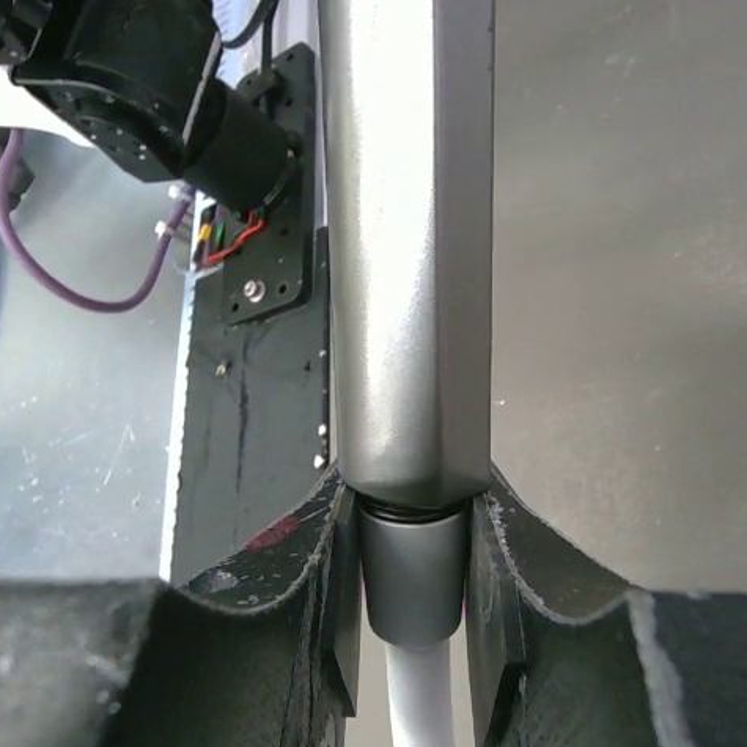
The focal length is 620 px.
Please say distance from gripper finger tip until the white hose seen at (415, 672).
(a) 29 mm (b) 47 mm
Answer: (b) 47 mm
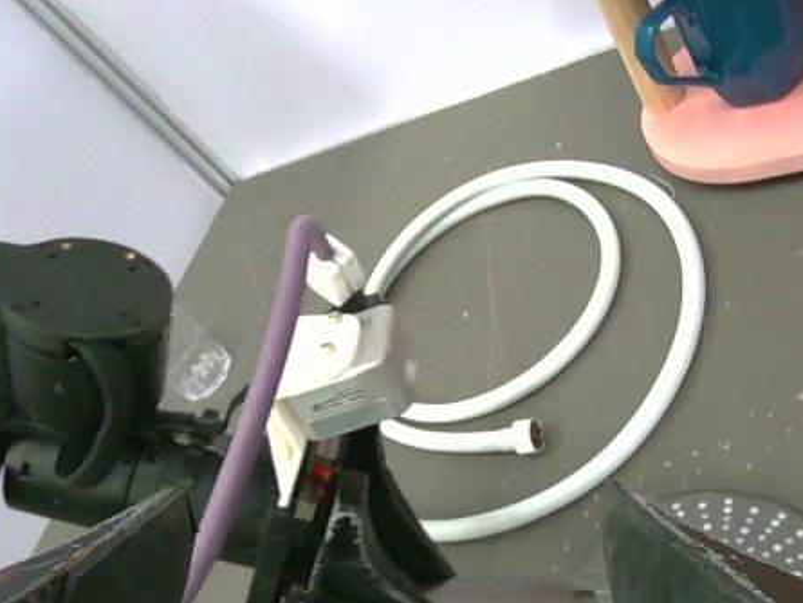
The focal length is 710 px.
Please say distance from gripper finger tip until the handle seen at (650, 27).
(a) 392 mm (b) 683 mm
Answer: (a) 392 mm
